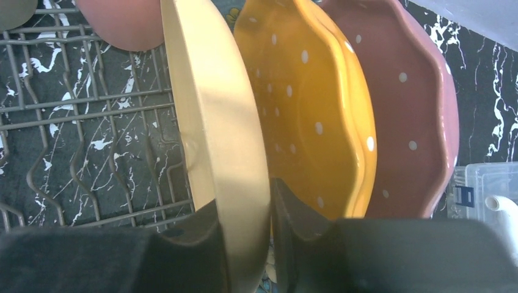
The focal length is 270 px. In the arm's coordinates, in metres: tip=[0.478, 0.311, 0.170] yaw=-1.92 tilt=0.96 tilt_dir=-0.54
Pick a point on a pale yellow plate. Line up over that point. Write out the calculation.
Pale yellow plate: at (216, 112)
Where the gripper would land: (245, 180)
Offset right in the picture ≈ -0.022 m
Offset up in the picture ≈ 0.028 m
Picture right, in the arm's axes = (cos(yaw), sin(yaw)) = (cos(-1.92), sin(-1.92)) = (-0.342, -0.940)
Picture up, in the arm's axes = (-sin(yaw), cos(yaw)) = (0.940, -0.342)
Move = offset right × picture right + offset up × picture up = -0.022 × (-0.342, -0.940) + 0.028 × (0.940, -0.342) = (0.034, 0.011) m
Goal = tip + move = (0.478, 0.311) + (0.034, 0.011) = (0.512, 0.322) m
Distance to move = √(0.034² + 0.011²) = 0.036 m
Lined up before moving (within 0.02 m)? 0.036 ≥ 0.02, so no
